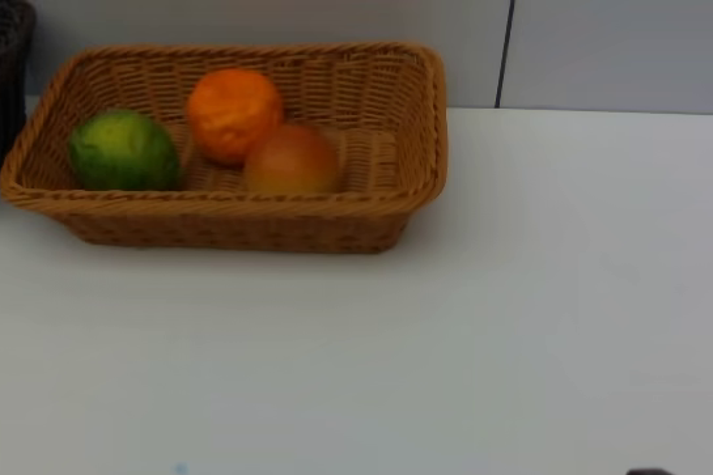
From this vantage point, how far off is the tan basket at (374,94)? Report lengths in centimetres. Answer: 64.4 cm
